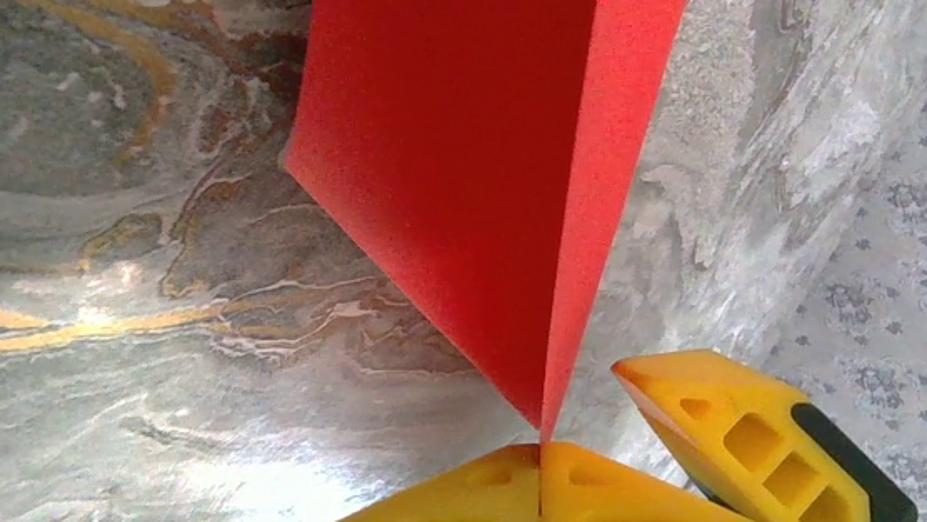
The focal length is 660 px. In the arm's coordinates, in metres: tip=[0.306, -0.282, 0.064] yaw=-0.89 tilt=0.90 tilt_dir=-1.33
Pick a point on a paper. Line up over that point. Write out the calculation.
Paper: at (486, 117)
Where the gripper would land: (327, 304)
Gap right in the picture ≈ 0.005 m
Gap up in the picture ≈ 0.054 m
Picture right, in the arm's axes = (cos(yaw), sin(yaw)) = (cos(-0.89), sin(-0.89)) = (0.629, -0.777)
Picture up, in the arm's axes = (-sin(yaw), cos(yaw)) = (0.777, 0.629)
Move = gap right × picture right + gap up × picture up = 0.005 × (0.629, -0.777) + 0.054 × (0.777, 0.629) = (0.045, 0.030) m
Goal = tip + move = (0.306, -0.282) + (0.045, 0.030) = (0.351, -0.252) m
Length of the move = √(0.045² + 0.030²) = 0.054 m
Already lined up (within 0.02 m)? 0.054 ≥ 0.02, so no
